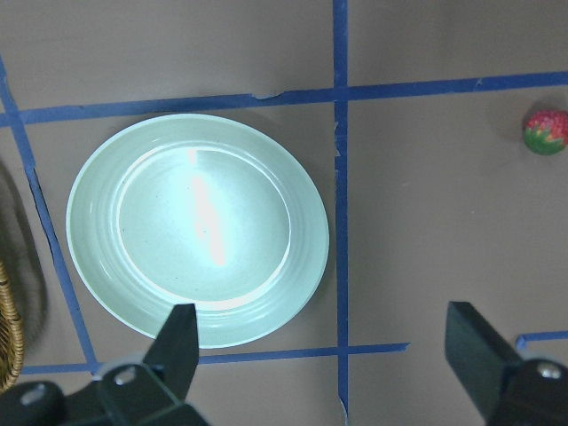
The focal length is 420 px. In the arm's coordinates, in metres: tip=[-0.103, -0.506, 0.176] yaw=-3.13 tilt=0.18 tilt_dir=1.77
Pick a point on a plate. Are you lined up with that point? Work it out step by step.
Plate: at (192, 209)
Where the gripper would land: (303, 185)
Gap right in the picture ~ -0.087 m
Gap up in the picture ~ -0.022 m
Picture right, in the arm's axes = (cos(yaw), sin(yaw)) = (cos(-3.13), sin(-3.13)) = (-1.000, -0.012)
Picture up, in the arm's axes = (-sin(yaw), cos(yaw)) = (0.012, -1.000)
Move = gap right * picture right + gap up * picture up = -0.087 * (-1.000, -0.012) + (-0.022) * (0.012, -1.000) = (0.087, 0.023) m
New position = tip + move = (-0.103, -0.506) + (0.087, 0.023) = (-0.016, -0.483) m
Length of the move = sqrt(0.087**2 + 0.023**2) = 0.090 m
Lined up (within 0.02 m)? 0.090 >= 0.02, so no
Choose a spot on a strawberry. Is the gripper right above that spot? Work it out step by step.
Strawberry: at (545, 135)
Where the gripper would land: (303, 185)
Gap right in the picture ~ 0.168 m
Gap up in the picture ~ 0.034 m
Picture right, in the arm's axes = (cos(yaw), sin(yaw)) = (cos(-3.13), sin(-3.13)) = (-1.000, -0.012)
Picture up, in the arm's axes = (-sin(yaw), cos(yaw)) = (0.012, -1.000)
Move = gap right * picture right + gap up * picture up = 0.168 * (-1.000, -0.012) + 0.034 * (0.012, -1.000) = (-0.168, -0.036) m
New position = tip + move = (-0.103, -0.506) + (-0.168, -0.036) = (-0.271, -0.542) m
Length of the move = sqrt((-0.168)**2 + (-0.036)**2) = 0.172 m
Lined up (within 0.02 m)? 0.172 >= 0.02, so no
